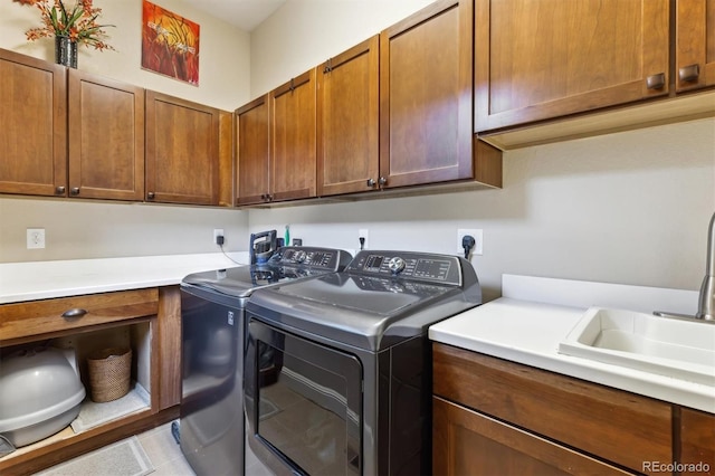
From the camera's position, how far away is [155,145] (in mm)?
2127

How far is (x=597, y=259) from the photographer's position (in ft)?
3.89

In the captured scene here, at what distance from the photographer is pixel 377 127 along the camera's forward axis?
4.82 feet

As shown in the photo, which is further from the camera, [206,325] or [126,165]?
[126,165]

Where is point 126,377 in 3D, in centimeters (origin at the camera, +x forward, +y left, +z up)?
(197, 143, -86)

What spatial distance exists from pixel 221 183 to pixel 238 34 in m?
1.44

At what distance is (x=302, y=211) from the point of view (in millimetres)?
2404

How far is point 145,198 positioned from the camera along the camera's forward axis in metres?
2.09

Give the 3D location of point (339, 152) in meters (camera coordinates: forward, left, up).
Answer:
(1.65, 0.10, 0.44)

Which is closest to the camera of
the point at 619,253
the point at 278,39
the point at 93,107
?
the point at 619,253

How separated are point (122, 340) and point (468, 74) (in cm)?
260

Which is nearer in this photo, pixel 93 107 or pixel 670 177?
pixel 670 177

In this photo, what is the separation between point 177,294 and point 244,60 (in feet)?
7.11

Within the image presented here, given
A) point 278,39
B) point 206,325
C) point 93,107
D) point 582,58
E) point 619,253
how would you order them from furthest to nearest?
point 278,39
point 93,107
point 206,325
point 619,253
point 582,58

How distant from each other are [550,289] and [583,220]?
0.29m

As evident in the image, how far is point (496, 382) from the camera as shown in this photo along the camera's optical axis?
0.83 meters

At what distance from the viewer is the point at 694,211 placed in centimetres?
102

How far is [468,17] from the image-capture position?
1174 millimetres

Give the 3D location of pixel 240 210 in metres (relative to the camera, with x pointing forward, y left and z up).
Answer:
(2.90, 1.07, 0.25)

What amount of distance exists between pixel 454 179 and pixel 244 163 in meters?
1.71

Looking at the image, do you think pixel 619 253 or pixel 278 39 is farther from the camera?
pixel 278 39

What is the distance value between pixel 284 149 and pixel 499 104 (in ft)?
4.28

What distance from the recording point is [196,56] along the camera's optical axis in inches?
101
